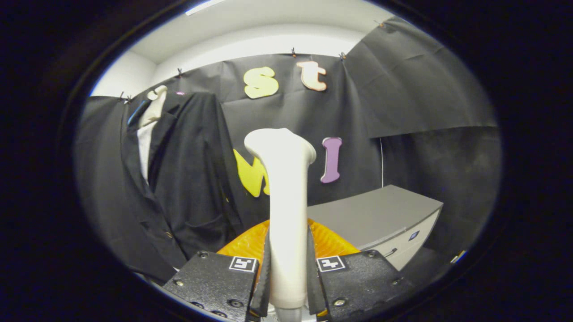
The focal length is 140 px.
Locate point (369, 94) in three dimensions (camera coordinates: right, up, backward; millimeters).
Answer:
(462, 466, -656)

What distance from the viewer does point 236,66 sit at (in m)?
0.66

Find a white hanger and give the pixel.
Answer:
(154, 107)

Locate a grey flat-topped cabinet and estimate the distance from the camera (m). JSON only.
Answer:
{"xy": [380, 214], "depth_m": 0.333}

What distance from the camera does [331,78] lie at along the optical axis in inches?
29.58

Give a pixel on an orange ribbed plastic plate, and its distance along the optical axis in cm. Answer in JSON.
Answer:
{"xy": [250, 243], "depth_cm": 9.0}

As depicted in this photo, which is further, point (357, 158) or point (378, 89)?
point (357, 158)

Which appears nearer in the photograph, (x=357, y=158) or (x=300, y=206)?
(x=300, y=206)

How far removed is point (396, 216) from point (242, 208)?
0.41m

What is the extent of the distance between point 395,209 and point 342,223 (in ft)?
0.58

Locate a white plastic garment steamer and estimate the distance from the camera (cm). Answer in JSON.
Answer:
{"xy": [285, 201], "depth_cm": 12.3}

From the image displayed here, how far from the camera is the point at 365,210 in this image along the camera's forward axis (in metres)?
0.39

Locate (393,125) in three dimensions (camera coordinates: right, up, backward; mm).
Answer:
(517, 217, -567)

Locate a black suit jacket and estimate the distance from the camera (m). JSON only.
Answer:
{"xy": [179, 179], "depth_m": 0.243}

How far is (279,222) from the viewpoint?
4.39 inches

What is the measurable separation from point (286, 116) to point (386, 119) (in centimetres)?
54.1

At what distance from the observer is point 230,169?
1.002 feet

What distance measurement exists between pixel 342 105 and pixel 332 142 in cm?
28.3

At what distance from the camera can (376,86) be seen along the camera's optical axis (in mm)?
574

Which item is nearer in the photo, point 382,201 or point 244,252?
point 244,252

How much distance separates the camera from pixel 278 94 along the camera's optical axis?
0.71 meters

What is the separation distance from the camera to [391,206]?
13.92 inches
